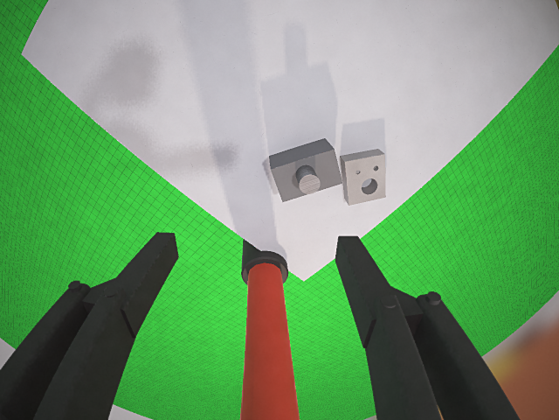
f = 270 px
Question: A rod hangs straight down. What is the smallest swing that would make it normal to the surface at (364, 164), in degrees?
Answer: 0

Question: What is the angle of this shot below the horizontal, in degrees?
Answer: 59

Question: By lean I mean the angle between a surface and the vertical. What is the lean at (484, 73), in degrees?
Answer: 90

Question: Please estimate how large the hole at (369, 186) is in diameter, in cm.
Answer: 3

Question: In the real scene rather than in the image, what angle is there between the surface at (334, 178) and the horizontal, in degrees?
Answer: 0

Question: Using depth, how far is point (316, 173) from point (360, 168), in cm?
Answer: 8

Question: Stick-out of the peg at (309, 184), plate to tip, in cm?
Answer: 3

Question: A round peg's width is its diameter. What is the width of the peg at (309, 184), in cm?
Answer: 3

